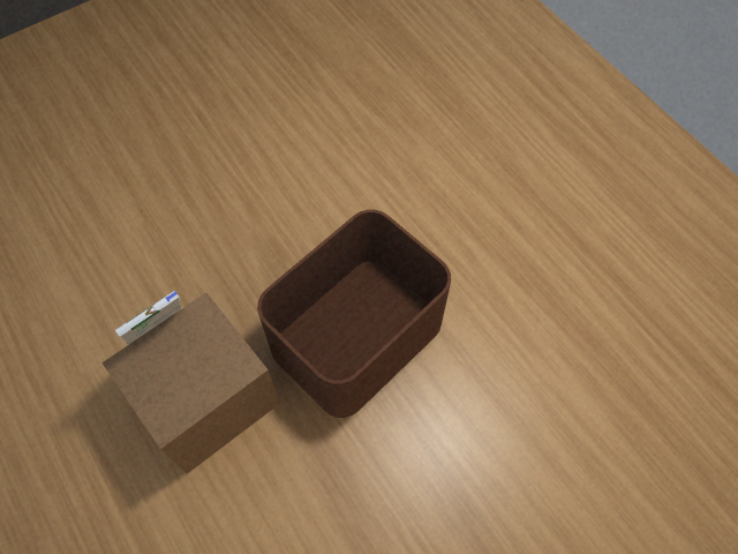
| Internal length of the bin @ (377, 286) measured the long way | 0.137 m |
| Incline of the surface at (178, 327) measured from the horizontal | 0° |
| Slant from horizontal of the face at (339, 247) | 90° |
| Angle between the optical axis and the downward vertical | 27° |
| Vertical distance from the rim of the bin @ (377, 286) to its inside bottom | 0.087 m |
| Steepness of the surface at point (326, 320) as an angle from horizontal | 0° |
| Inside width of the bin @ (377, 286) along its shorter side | 0.100 m |
